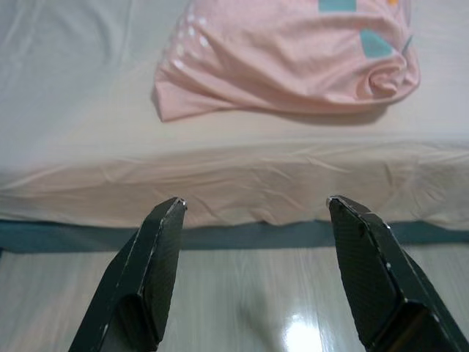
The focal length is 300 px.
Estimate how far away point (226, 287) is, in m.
0.73
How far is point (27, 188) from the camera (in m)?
0.48
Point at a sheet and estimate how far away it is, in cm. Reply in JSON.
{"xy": [90, 157], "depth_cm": 46.4}
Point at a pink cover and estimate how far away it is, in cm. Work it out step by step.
Pixel: (303, 56)
Edges: (161, 61), (414, 50)
Size in pixels = √((414 - 161)² + (61 - 50)²) = 253 px
Actual size ≈ 35.3 cm
Distance = focal length · actual size / size in pixels = 300 · 35.3 / 253 = 41.9 cm
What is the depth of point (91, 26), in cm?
69.0
